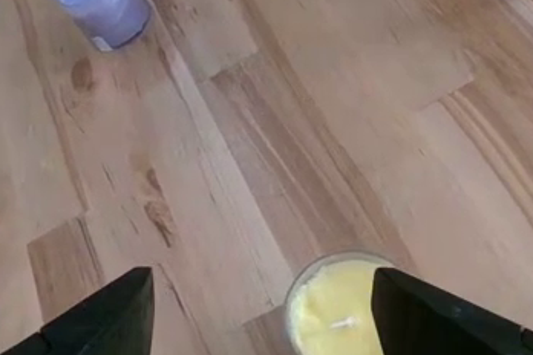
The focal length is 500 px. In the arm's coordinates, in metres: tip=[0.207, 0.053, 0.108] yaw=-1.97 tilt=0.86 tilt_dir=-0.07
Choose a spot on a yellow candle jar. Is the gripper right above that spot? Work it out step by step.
Yellow candle jar: at (333, 335)
Going straight down, the gripper lands at: (339, 347)
Offset right in the image ≈ -0.002 m
Offset up in the image ≈ 0.005 m
Image right, in the arm's axes = (cos(yaw), sin(yaw)) = (cos(-1.97), sin(-1.97)) = (-0.389, -0.921)
Image up, in the arm's axes = (-sin(yaw), cos(yaw)) = (0.921, -0.389)
Move = offset right * image right + offset up * image up = -0.002 * (-0.389, -0.921) + 0.005 * (0.921, -0.389) = (0.005, 0.000) m
Goal = tip + move = (0.207, 0.053) + (0.005, 0.000) = (0.212, 0.053) m
Distance to move = sqrt(0.005^2 + 0.000^2) = 0.005 m
Lined up (within 0.02 m)? 0.005 < 0.02, so yes
